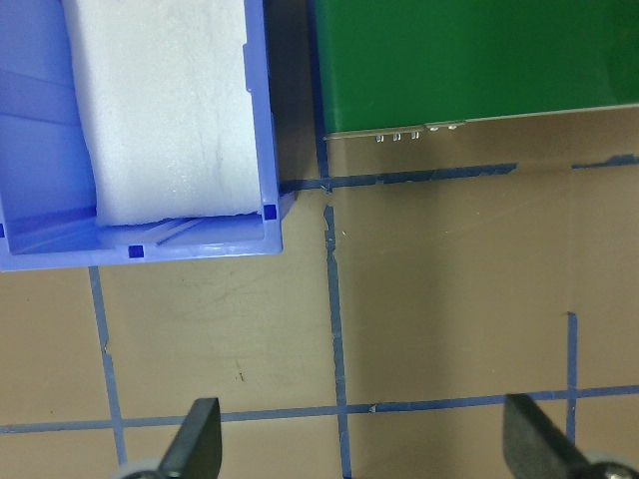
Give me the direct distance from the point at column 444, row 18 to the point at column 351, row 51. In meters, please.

0.075 m

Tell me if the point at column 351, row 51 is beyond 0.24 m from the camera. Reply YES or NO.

YES

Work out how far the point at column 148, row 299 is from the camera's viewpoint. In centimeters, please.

47.4 cm

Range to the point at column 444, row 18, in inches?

13.9 in

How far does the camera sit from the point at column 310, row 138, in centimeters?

44.3 cm

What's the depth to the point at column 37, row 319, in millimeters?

480 mm

